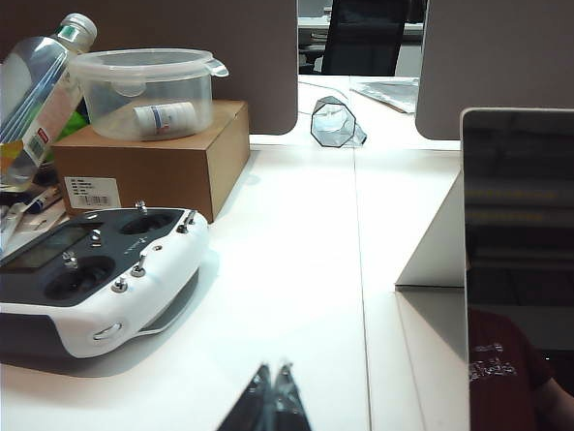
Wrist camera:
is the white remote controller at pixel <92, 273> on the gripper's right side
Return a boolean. false
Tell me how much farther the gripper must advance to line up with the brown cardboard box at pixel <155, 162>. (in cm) 38.4 centimeters forward.
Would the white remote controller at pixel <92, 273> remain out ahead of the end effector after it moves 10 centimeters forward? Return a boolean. true
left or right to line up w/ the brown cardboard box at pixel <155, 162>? The answer is left.
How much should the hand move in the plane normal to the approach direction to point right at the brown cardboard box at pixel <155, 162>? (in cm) You'd move 17.4 centimeters left and 11.4 centimeters down.
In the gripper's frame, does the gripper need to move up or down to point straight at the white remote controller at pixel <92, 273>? Move the gripper down.
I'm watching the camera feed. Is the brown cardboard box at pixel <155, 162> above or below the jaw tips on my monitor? The brown cardboard box at pixel <155, 162> appears above the jaw tips in the photo.
